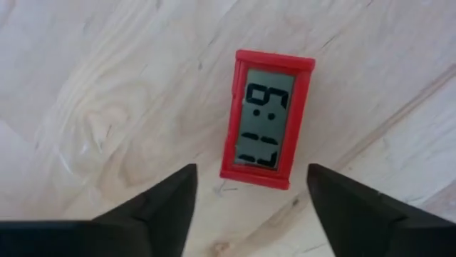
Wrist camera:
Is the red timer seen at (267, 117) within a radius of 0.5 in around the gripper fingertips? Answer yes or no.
No
